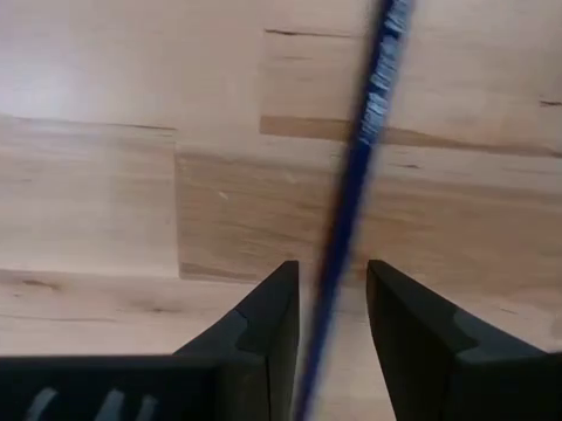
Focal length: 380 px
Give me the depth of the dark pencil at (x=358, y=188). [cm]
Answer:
10.4
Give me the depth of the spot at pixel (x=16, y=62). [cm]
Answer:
9.7
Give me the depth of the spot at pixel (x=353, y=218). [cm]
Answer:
10.7
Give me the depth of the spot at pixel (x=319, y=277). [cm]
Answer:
11.4
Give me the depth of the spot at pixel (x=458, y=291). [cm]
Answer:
11.4
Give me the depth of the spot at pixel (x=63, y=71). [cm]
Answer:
9.7
